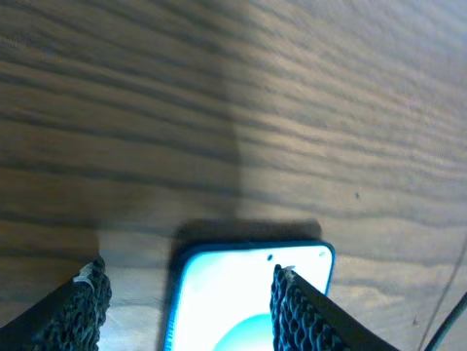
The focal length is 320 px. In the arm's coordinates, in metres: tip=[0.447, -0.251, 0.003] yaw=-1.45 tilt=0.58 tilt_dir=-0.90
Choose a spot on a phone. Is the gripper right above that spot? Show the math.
Phone: pixel (220, 316)
Going straight down, the gripper lands at: (167, 270)
Gap right in the image: about 0.018 m
Gap up in the image: about -0.019 m
Image right, in the arm's axes = (cos(yaw), sin(yaw)) = (cos(-1.45), sin(-1.45)) = (0.121, -0.993)
Image up, in the arm's axes = (-sin(yaw), cos(yaw)) = (0.993, 0.121)
Move = gap right * image right + gap up * image up = 0.018 * (0.121, -0.993) + (-0.019) * (0.993, 0.121) = (-0.017, -0.020) m
Goal = tip + move = (0.447, -0.251) + (-0.017, -0.020) = (0.430, -0.271) m
Length of the move = sqrt((-0.017)^2 + (-0.020)^2) = 0.026 m
Lined up (within 0.02 m)? 0.026 >= 0.02, so no
